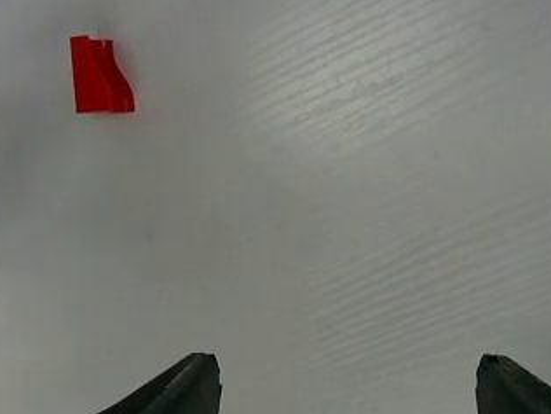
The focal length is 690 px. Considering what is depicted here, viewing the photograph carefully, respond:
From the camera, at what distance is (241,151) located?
0.287m

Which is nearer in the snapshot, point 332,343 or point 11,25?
point 332,343

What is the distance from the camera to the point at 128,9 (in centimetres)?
30.8

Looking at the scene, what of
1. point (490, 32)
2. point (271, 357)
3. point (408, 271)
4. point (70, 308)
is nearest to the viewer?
point (490, 32)

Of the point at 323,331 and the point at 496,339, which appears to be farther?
the point at 323,331

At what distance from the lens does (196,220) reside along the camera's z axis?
11.84 inches

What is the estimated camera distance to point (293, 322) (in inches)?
11.12

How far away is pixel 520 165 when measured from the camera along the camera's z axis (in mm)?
235

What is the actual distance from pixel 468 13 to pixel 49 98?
0.195 metres

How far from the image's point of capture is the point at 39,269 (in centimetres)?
34.7

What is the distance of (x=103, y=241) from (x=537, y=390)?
9.78 inches

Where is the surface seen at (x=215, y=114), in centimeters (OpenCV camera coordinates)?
(-2.4, -3.8, 29.2)

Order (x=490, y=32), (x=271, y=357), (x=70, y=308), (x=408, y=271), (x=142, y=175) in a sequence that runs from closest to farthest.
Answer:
(x=490, y=32) < (x=408, y=271) < (x=271, y=357) < (x=142, y=175) < (x=70, y=308)

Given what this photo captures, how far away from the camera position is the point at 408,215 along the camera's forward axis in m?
0.256

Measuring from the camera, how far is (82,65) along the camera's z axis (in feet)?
0.995

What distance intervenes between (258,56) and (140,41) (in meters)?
0.058

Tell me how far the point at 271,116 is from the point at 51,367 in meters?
0.175

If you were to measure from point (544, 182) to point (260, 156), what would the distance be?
0.367 feet

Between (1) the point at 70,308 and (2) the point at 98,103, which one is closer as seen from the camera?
(2) the point at 98,103

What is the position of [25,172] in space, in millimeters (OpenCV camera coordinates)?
(-119, -16, 345)

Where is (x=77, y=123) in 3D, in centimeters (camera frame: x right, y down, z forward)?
(-8.9, -3.7, 32.7)

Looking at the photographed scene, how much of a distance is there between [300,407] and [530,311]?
4.14 inches

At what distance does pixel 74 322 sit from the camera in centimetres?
33.9
